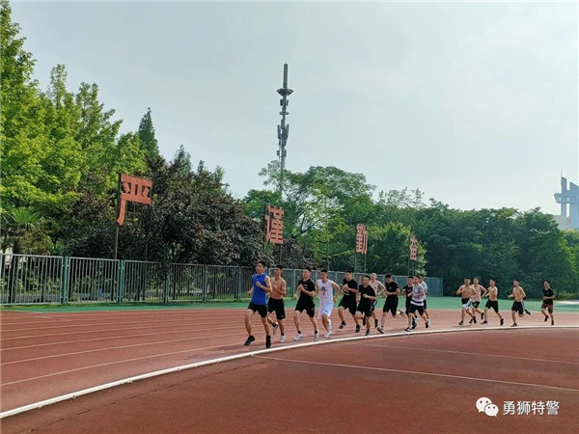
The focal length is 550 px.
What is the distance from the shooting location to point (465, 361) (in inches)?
438

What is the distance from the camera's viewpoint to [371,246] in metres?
60.0

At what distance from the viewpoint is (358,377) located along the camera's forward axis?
8.80 m

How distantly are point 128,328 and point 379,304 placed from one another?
2349 centimetres

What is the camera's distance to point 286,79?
61.7 m

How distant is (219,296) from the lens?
104 feet

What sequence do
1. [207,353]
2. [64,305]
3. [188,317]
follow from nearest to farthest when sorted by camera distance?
[207,353], [188,317], [64,305]

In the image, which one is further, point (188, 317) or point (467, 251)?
point (467, 251)

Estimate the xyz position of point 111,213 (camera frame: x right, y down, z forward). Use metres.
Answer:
(-10.89, -0.21, 33.72)

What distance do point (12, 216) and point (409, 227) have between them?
44.8 metres

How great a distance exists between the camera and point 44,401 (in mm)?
6457

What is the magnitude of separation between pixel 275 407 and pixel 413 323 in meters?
12.2

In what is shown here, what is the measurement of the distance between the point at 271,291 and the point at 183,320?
270 inches

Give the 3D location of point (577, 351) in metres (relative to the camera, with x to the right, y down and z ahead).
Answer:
(7.06, 3.30, 13.52)

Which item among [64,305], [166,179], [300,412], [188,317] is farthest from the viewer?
[166,179]

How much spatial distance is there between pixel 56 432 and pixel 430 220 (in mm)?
67466

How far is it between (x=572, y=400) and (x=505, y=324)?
15.6 m

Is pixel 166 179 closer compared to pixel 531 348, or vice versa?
pixel 531 348

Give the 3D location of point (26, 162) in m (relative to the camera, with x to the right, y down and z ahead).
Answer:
(-12.05, -2.50, 25.27)

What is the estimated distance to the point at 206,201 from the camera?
112 feet

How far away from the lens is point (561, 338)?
17.2 metres

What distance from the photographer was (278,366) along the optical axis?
959 cm
